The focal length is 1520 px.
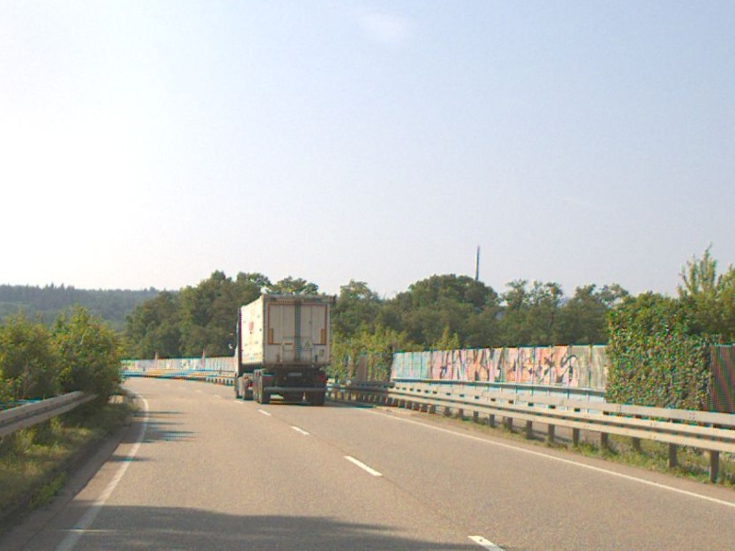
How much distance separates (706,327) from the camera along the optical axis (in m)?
32.8

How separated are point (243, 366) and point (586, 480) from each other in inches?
1778

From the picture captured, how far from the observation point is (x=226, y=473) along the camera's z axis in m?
21.5

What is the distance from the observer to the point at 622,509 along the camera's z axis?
1699cm

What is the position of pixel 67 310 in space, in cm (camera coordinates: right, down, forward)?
(-638, 71, 3207)

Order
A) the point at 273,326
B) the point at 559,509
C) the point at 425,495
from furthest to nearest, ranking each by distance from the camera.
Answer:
1. the point at 273,326
2. the point at 425,495
3. the point at 559,509

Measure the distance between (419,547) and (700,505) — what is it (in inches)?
227

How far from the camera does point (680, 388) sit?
33311 mm

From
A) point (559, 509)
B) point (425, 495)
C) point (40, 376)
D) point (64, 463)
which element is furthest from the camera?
point (40, 376)

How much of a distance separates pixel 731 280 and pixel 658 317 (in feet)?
8.55

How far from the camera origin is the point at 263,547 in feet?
42.3

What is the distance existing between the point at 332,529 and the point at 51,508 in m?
3.43

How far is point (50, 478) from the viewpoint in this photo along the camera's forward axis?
58.6ft

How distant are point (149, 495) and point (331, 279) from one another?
3648 cm

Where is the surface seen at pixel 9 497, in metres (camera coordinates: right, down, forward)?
(-3.56, 2.10, 14.89)

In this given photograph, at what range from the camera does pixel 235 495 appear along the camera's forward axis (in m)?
18.0

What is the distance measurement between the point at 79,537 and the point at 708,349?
2099 cm

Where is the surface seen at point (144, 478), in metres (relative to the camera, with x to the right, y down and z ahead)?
(-3.00, 2.61, 20.26)

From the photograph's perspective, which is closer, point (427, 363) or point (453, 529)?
point (453, 529)

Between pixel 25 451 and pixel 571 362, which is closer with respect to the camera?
pixel 25 451

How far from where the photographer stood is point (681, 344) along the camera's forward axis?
109 ft

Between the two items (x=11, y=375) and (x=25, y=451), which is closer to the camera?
(x=25, y=451)

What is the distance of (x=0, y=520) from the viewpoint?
13.2 meters
